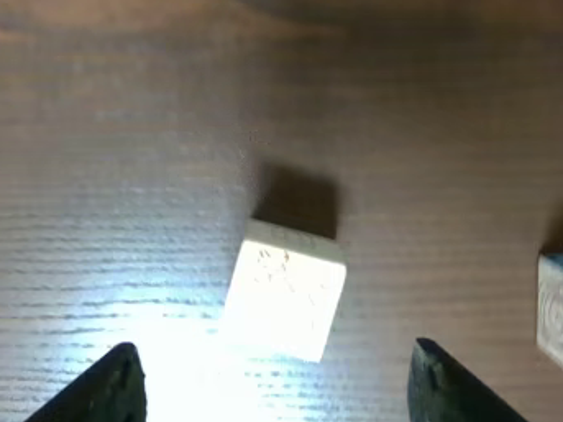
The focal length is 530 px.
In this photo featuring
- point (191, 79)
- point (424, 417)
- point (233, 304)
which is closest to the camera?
point (424, 417)

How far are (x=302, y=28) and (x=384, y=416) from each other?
13.4cm

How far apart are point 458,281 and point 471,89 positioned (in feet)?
0.209

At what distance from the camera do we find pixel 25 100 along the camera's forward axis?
17.0 cm

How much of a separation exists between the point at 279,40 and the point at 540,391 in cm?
14.9

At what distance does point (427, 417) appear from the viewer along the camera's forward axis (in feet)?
0.279

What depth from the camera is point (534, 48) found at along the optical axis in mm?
171

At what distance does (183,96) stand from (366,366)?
110 millimetres

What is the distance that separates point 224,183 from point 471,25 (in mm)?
95

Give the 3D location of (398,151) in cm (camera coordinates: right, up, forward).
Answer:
(3.8, 1.9, 17.5)

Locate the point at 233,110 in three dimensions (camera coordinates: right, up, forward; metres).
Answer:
(-0.016, 0.033, 0.172)

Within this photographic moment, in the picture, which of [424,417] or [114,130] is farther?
[114,130]

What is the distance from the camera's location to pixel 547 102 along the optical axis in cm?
17.4

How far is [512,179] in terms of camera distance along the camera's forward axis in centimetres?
17.7

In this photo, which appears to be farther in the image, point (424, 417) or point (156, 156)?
point (156, 156)

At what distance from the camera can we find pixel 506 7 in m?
0.169

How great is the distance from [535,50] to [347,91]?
0.204 feet

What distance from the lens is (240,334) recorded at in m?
0.151

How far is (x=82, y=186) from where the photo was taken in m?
0.174

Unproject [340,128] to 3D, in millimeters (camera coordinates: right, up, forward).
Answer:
(19, 27, 174)

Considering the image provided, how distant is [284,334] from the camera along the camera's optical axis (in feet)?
0.494

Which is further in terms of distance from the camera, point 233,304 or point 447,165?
point 447,165

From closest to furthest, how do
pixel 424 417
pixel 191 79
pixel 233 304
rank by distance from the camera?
1. pixel 424 417
2. pixel 233 304
3. pixel 191 79
